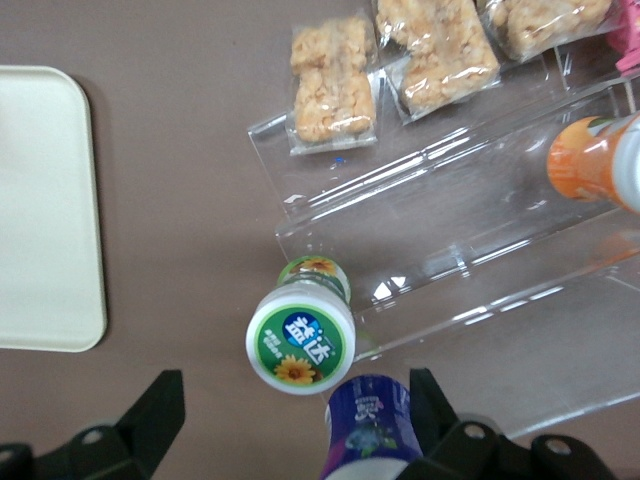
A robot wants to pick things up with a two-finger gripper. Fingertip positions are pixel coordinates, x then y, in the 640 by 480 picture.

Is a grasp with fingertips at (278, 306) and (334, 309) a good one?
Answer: No

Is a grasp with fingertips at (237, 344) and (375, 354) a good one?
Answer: Yes

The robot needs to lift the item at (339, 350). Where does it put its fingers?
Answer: [[242, 303], [371, 340]]

